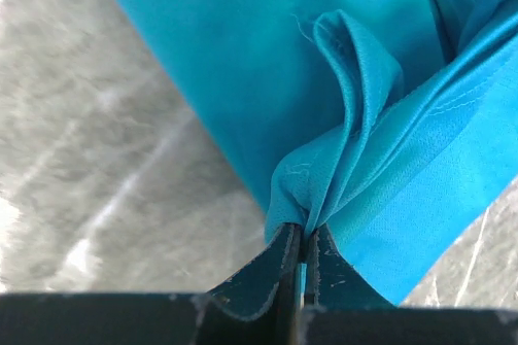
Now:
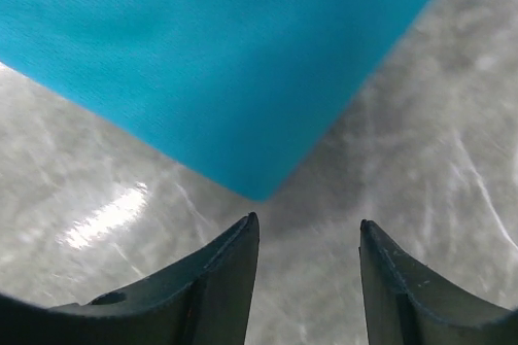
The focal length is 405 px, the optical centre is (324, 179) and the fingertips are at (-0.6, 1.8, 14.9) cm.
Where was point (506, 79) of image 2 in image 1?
[464, 250]
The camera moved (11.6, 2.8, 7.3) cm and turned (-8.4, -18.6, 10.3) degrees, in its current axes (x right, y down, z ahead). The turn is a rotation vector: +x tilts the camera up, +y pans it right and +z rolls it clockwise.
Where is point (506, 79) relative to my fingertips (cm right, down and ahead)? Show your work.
In image 1: (464, 250)
Lens distortion: small
With the camera's turn undone = (464, 250) rotated by (8.4, 18.6, -10.3) degrees = (641, 153)
Shift in x = 641 - 506 = 135 px
Pixels from centre = 641 - 324 = 317 px
Depth = (focal length * move right - pixels from centre * move ahead) / shift = (405 * 11.6 - 317 * 7.3) / 135 = (4698 - 2314.1) / 135 = 2383.9 / 135 = 17.7 cm
Right of the camera = (x - centre x) * depth / focal length = (506 - 324) * 17.7 / 405 = 8.0 cm
Down from the camera = (y - centre y) * depth / focal length = (79 - 179) * 17.7 / 405 = -4.4 cm
Offset = (right, down, depth) - fingertips = (8.0, -4.4, 17.7) - (-0.6, 1.8, 14.9) = (8.6, -6.2, 2.8) cm
Between the fingers? no
